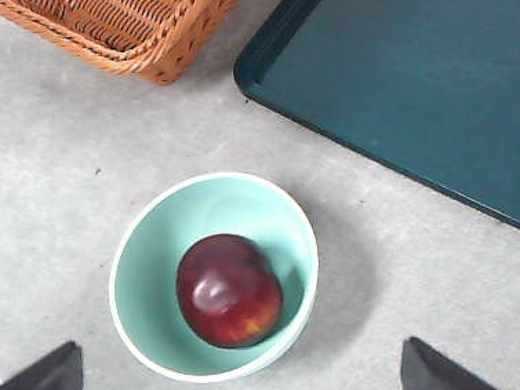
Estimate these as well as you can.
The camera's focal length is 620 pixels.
Which half of the photo would a careless crop have to discard to lose the part of the bowl @ [152, 252], left or right?
Answer:
left
In an unaltered print of this photo, which half, left or right, should you tell a friend to check for the part of the bowl @ [152, 252]?
Answer:
left
